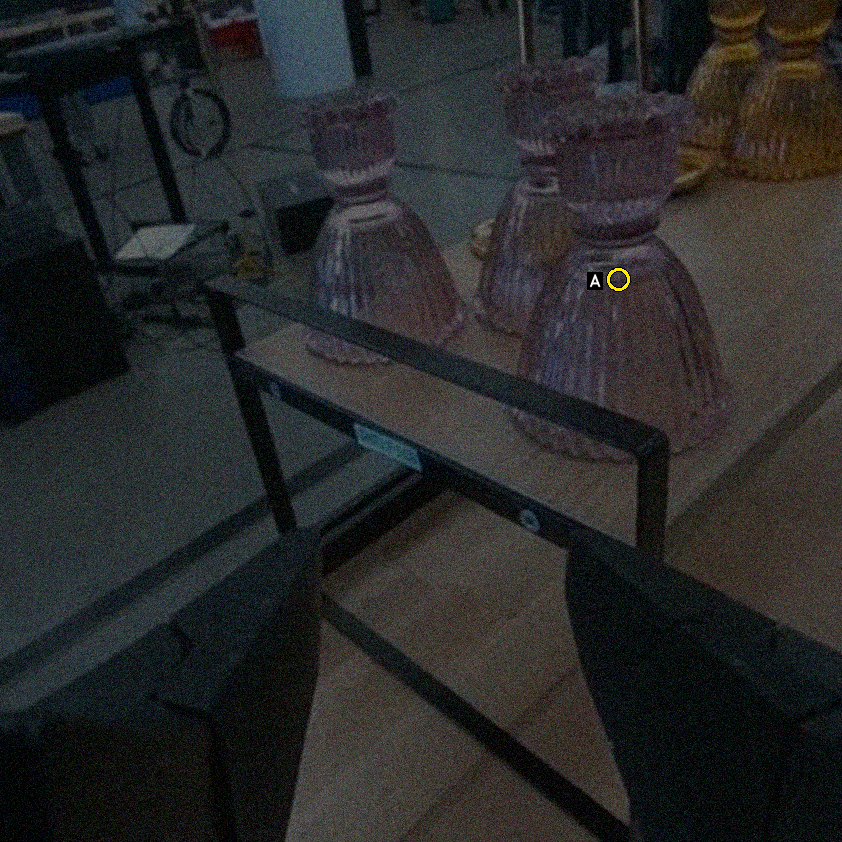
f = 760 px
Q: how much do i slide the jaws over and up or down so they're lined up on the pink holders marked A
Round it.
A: Approximately 6 centimetres to the right and 2 centimetres up.
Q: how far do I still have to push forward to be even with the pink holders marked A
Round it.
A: 13 centimetres in the pointing direction.
